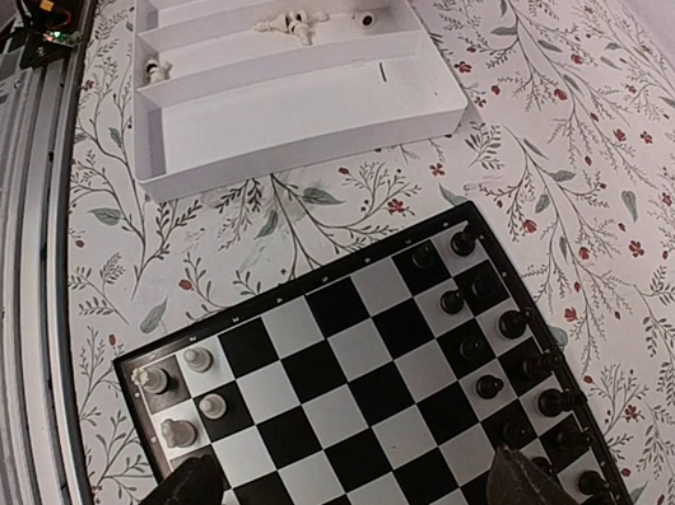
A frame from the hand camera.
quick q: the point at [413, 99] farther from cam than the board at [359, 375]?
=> yep
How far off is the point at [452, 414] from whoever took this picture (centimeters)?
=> Around 26 centimeters.
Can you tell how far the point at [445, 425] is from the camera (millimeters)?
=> Estimated at 254 millimeters.
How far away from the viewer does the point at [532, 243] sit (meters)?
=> Its depth is about 0.32 meters.
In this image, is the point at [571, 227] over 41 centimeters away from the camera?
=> nope
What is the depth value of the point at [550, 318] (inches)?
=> It's 12 inches away.
